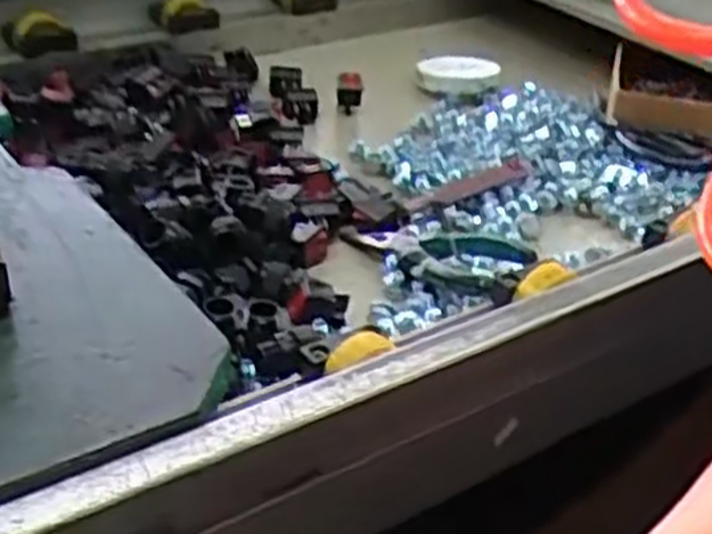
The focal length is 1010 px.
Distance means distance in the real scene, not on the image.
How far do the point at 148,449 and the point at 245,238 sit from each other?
0.248 m

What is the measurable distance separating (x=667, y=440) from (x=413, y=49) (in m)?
0.527

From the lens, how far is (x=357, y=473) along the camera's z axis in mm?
508

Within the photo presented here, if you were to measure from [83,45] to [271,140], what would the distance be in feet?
0.807

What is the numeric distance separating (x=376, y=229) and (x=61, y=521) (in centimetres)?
38.8

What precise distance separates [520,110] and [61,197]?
483mm

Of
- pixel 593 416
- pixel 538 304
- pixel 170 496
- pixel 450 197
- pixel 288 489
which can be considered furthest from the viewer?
pixel 450 197

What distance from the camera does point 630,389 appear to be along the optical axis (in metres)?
0.648

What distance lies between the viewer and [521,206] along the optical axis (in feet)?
2.651

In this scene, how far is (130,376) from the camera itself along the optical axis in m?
0.466

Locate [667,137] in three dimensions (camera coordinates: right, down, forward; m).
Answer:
(0.273, -0.113, 0.880)

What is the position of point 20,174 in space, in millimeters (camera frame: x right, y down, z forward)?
(-204, -56, 611)

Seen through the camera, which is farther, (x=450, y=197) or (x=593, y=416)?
(x=450, y=197)

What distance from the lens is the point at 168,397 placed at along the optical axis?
457 millimetres

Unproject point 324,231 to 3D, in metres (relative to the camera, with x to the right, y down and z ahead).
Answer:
(-0.023, -0.026, 0.732)

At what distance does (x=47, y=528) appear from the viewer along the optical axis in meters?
0.396

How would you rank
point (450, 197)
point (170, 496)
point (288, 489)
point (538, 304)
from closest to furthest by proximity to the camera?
1. point (170, 496)
2. point (288, 489)
3. point (538, 304)
4. point (450, 197)

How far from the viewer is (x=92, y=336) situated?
491mm

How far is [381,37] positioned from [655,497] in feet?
1.832

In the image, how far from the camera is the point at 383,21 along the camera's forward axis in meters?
1.112

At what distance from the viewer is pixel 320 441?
0.476m

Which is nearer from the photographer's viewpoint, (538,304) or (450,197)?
(538,304)

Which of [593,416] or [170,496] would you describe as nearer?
[170,496]
